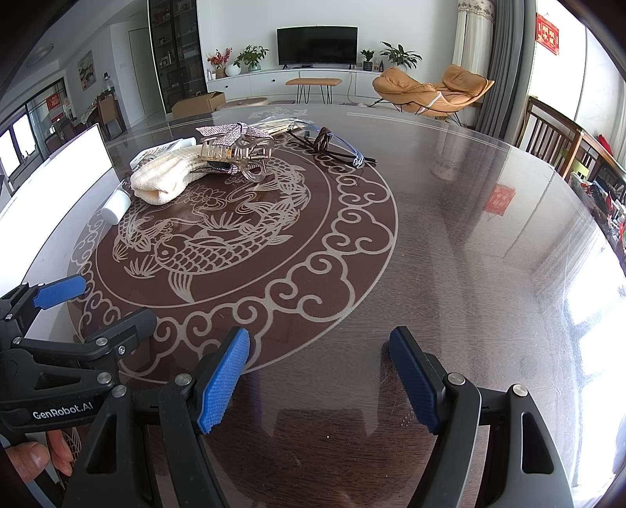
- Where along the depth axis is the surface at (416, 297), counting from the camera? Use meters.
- 0.139 meters
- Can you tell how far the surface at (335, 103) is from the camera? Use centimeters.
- 217.1 centimeters
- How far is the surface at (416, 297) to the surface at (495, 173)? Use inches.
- 10.7 inches
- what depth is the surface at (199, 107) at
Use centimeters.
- 205.8 centimeters
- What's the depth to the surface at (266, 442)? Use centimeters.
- 9.1 centimeters
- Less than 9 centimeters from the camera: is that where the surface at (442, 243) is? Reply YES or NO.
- NO
